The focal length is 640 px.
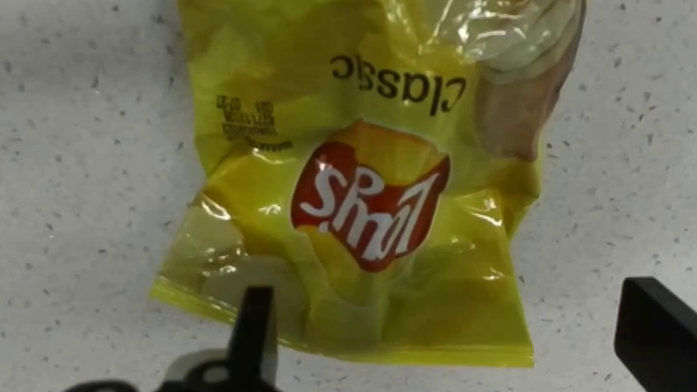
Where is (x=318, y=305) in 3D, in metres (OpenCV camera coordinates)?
(-0.010, 0.035, 0.201)

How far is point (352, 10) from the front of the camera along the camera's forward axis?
162mm

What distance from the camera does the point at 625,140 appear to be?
22.1 centimetres

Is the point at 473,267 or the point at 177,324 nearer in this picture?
the point at 473,267

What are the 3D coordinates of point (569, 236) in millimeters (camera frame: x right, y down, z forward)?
(81, 15, 240)

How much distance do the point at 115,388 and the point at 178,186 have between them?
0.407ft

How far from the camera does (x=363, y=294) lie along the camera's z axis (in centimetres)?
19.6

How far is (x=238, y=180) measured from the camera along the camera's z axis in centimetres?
20.1

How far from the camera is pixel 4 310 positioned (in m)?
0.250

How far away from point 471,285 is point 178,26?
4.81 inches

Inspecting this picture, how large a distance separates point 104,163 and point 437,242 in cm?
11.6

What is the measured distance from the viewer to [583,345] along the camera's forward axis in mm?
265

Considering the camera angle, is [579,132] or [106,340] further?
[106,340]

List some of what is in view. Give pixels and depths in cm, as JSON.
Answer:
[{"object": "yellow bag", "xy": [365, 120], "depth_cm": 17.6}]

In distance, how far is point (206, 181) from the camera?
0.679 ft

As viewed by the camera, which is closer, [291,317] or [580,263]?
[291,317]

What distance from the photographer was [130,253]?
0.237m

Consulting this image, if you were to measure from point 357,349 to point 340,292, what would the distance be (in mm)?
21
